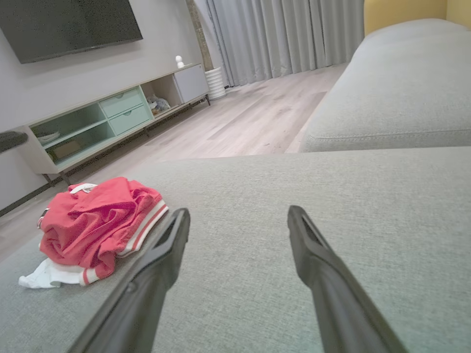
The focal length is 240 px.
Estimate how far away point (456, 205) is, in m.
0.188
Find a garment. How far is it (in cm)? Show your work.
Pixel: (100, 218)
Endpoints: (49, 287), (127, 180)
Size in pixels = sqrt((127 - 49)^2 + (287 - 180)^2) = 132 px
True size: about 15.2 cm
Depth = focal length * true size / size in pixels = 240 * 15.2 / 132 = 27.6 cm
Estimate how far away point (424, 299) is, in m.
0.137
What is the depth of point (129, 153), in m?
2.126
